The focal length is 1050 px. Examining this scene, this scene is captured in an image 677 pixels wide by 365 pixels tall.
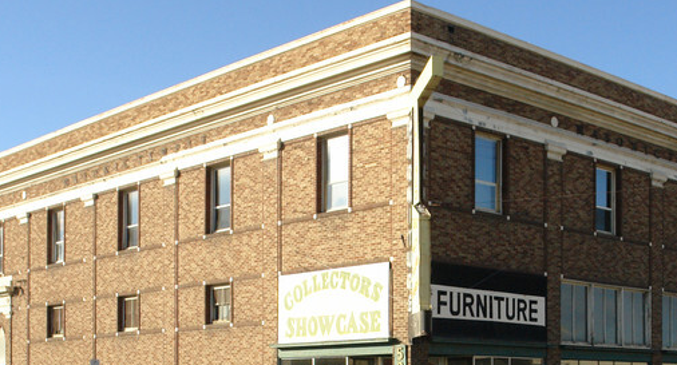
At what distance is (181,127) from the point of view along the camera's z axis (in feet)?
111

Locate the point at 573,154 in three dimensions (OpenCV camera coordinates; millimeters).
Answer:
(6972, -839, 30955)

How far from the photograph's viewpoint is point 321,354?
28141 mm

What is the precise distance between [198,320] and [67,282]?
9082 millimetres

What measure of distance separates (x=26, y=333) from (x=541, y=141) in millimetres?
22959

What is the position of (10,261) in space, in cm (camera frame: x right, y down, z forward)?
(-1342, 325, 4360)

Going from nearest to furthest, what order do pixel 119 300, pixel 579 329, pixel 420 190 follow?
1. pixel 420 190
2. pixel 579 329
3. pixel 119 300

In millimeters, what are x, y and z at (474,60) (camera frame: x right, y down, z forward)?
(3544, -3169, 27411)

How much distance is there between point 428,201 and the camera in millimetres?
26148

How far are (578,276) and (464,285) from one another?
219 inches

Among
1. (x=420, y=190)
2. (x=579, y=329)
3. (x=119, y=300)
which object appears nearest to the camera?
(x=420, y=190)

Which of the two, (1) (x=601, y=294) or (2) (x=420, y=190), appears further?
(1) (x=601, y=294)

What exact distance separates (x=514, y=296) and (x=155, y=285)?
12622mm

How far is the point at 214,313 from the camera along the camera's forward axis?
32.4 meters

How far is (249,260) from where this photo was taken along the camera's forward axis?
3094 cm

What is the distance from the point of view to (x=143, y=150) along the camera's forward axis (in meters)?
35.8

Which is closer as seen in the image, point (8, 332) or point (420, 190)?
point (420, 190)

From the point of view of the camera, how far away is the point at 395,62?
26.7m

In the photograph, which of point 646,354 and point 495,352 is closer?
point 495,352

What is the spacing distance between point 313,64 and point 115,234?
39.0ft

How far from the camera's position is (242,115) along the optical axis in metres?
31.6

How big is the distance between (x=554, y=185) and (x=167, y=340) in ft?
43.6

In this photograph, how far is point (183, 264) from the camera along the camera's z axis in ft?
110
